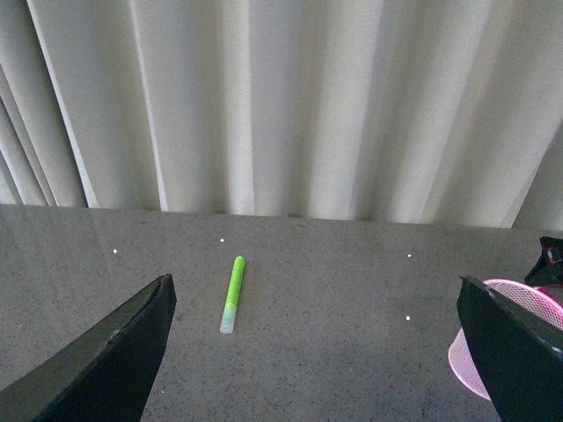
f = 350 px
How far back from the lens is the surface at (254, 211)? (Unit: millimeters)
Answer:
about 651 millimeters
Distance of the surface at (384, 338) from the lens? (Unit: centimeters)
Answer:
about 43.3 centimeters
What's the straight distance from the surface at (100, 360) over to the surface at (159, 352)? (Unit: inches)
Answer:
about 1.0 inches
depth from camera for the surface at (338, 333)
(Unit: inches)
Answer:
about 17.1 inches
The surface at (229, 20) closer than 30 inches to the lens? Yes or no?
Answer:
yes
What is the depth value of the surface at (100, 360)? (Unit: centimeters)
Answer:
about 6.6 centimeters
